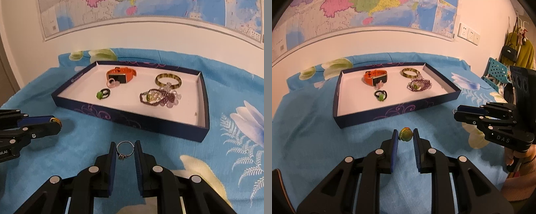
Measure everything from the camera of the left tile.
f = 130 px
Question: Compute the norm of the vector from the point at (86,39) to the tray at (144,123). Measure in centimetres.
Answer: About 43 cm.

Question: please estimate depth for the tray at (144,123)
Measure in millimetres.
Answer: Roughly 175 mm from the viewpoint.

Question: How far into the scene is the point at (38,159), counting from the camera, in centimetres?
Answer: It's 15 cm away.

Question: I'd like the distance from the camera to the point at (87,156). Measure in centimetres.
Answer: Its depth is about 16 cm.

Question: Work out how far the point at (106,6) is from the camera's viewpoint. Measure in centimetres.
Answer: The camera is 31 cm from the point at (106,6).

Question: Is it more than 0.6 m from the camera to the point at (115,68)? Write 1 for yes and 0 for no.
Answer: 0

